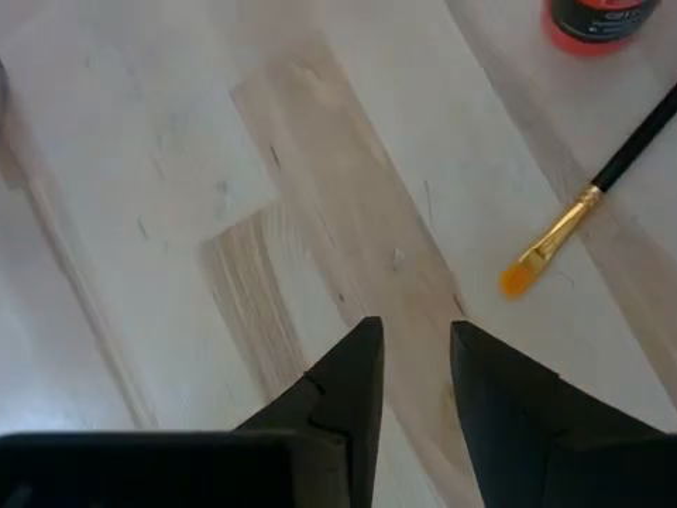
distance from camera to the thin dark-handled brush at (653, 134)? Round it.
6 inches.
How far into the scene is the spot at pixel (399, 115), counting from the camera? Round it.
7 inches.
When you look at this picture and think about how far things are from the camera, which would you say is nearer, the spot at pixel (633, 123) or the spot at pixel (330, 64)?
The spot at pixel (633, 123) is nearer the lens.
